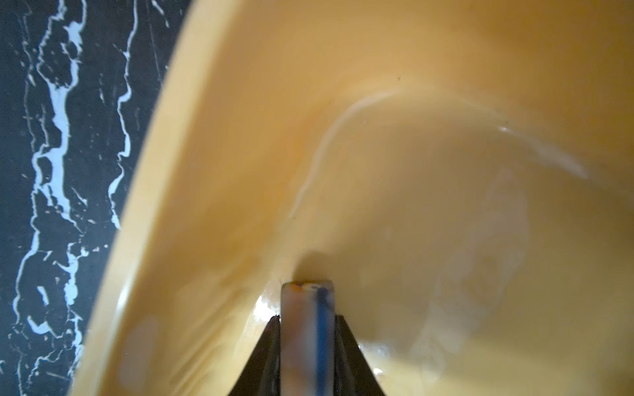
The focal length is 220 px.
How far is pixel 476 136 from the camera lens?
7.9 cm

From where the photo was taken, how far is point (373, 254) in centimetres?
9.1

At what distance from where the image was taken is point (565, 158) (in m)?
0.07

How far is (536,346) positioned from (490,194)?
6.0 cm

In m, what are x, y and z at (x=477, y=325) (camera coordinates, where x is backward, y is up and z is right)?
(-0.089, -0.047, 0.068)

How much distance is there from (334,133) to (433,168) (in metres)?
0.04

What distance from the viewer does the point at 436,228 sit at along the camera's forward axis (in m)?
0.09

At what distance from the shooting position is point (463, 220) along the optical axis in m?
0.08

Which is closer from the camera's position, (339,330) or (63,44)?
(339,330)

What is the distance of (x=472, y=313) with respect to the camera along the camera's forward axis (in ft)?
0.29

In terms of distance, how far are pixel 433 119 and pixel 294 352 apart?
9.1 cm

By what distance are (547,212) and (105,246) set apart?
195 mm

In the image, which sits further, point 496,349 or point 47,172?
point 47,172

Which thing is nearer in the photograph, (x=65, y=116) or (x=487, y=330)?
(x=487, y=330)

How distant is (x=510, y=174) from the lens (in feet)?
0.26

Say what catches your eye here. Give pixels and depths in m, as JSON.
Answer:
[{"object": "storage box", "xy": [412, 102], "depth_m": 0.080}]

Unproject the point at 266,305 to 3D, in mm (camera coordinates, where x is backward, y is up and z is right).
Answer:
(-100, -44, -18)

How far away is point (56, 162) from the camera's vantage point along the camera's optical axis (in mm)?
113
